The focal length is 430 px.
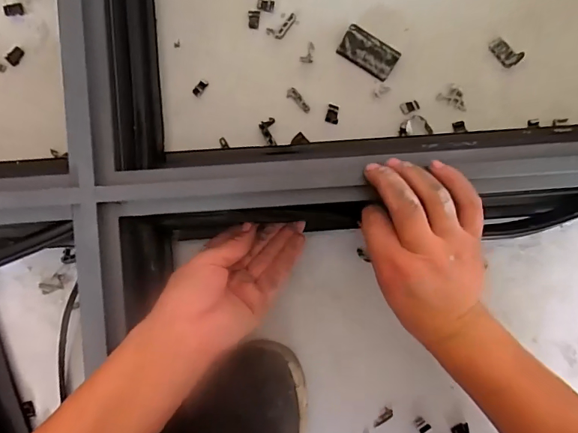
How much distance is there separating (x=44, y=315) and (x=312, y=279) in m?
0.264

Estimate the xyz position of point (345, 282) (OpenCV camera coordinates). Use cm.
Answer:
(5.5, 6.3, 40.8)

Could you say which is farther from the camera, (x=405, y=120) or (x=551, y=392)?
(x=405, y=120)

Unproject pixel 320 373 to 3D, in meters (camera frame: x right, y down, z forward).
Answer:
(0.031, 0.153, 0.413)

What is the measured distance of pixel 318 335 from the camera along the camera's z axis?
0.410 meters

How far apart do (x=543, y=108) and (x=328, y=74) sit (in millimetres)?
217

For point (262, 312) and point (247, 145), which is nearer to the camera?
point (262, 312)

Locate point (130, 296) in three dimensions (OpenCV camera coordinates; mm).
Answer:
(-135, 68, 368)

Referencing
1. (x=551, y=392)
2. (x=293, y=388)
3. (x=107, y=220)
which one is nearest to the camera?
(x=551, y=392)

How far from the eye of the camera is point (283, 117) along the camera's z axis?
41.7cm

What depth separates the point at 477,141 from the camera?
39.1 centimetres

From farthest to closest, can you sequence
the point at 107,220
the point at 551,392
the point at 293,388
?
1. the point at 293,388
2. the point at 107,220
3. the point at 551,392

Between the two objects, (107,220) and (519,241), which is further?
(519,241)

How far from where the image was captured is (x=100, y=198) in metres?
0.339

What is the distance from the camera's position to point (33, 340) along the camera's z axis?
42.3cm

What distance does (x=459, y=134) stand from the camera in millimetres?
407

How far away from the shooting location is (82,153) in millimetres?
341

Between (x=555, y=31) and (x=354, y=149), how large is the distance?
233 millimetres

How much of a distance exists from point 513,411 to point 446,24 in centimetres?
34.8

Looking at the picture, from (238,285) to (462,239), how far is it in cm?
18.5

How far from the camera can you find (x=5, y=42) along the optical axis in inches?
16.74

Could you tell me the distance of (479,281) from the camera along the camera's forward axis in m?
0.327

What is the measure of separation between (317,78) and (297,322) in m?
0.238
